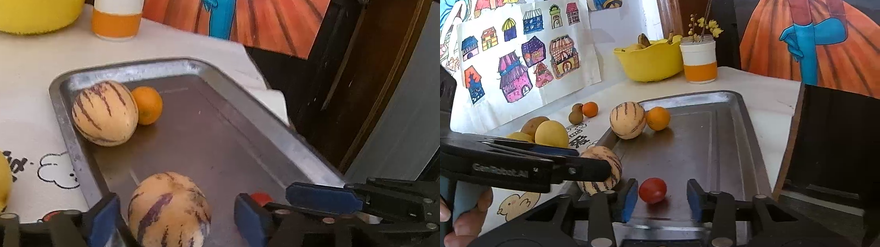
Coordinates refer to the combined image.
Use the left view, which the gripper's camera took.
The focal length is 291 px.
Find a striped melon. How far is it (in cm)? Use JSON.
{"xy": [169, 217], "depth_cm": 14.5}
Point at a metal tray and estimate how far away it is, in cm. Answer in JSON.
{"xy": [253, 127], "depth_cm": 29.2}
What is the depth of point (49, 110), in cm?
26.0
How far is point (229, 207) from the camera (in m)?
0.208
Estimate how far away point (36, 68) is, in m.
0.319
